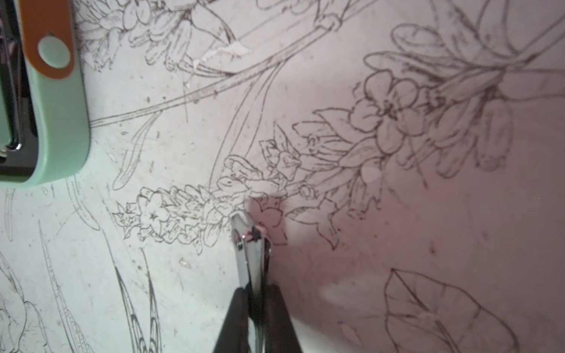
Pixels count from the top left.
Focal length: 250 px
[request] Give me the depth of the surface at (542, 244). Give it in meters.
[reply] I'd say 0.076 meters.
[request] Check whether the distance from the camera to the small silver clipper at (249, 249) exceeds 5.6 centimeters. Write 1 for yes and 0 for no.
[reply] 1
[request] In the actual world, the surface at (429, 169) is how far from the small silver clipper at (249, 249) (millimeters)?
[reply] I get 62 millimeters.
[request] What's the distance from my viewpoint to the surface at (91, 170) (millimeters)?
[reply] About 116 millimeters from the camera.
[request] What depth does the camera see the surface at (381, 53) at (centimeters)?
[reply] The camera is 7.5 centimeters from the surface at (381, 53).
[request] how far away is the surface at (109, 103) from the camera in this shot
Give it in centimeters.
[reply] Looks like 10.5 centimeters.
